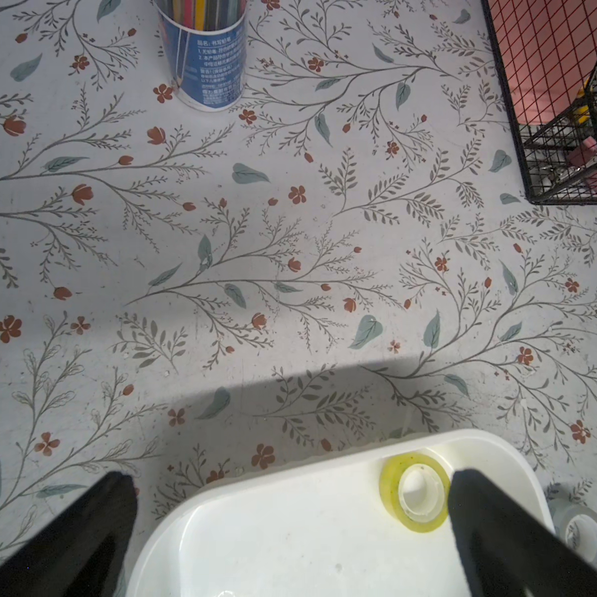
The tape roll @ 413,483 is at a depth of 10.0 inches.
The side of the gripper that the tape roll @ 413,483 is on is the right.
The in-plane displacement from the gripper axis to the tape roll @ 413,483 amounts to 3.7 inches to the right and 5.7 inches down.
